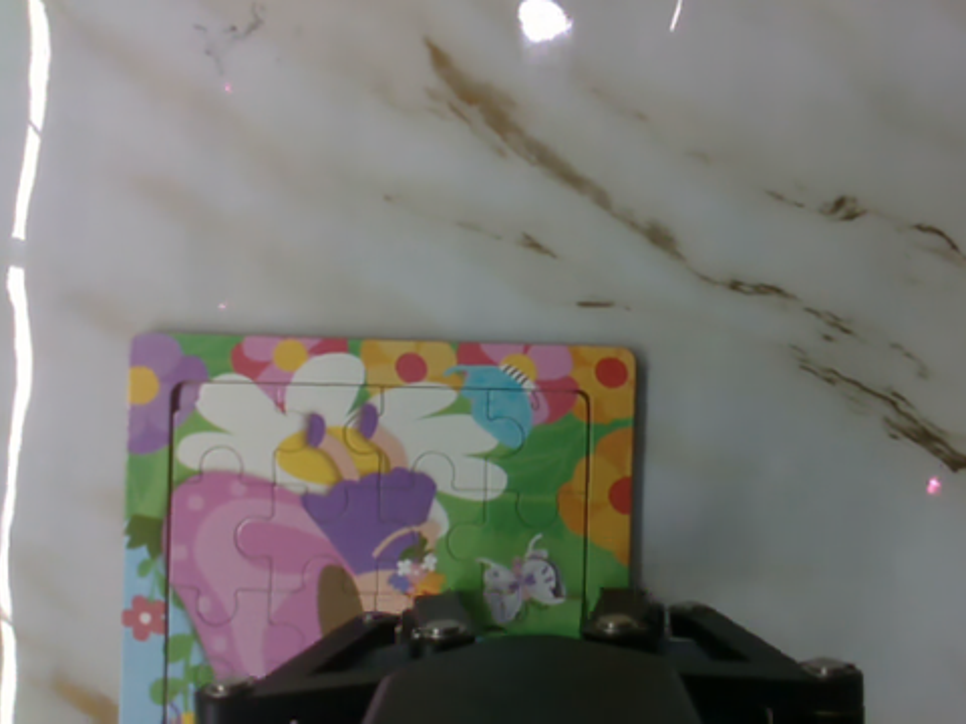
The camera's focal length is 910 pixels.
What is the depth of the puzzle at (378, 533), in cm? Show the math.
True size: about 14.7 cm
Endpoints: (125, 527), (628, 539)
Apparent size = sqrt((628 - 125)^2 + (539 - 527)^2) = 503 px
Distance = focal length * true size / apparent size = 910 * 14.7 / 503 = 26.6 cm
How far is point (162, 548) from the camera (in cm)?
26.8
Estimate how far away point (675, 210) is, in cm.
26.7
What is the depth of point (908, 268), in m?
0.265
